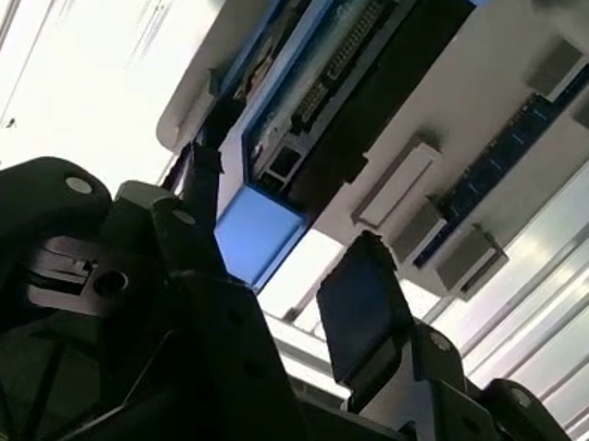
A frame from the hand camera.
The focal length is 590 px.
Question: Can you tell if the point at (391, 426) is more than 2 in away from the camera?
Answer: Yes

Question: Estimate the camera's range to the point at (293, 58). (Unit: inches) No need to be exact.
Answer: 7 in

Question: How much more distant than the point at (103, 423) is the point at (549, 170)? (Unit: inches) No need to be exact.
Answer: 11 in

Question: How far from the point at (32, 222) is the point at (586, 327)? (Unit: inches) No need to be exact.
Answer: 16 in

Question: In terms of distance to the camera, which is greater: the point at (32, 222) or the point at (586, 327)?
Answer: The point at (586, 327)

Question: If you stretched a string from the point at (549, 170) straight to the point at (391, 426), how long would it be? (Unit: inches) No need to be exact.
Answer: 11 in

